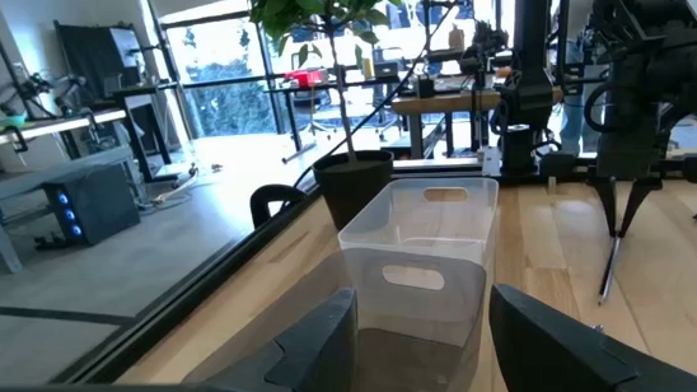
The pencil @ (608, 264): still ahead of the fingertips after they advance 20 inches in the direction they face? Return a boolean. False
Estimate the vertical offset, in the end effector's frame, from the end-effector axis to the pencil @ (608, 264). Down: 5.2 inches.
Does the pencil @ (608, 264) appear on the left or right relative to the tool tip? Right.
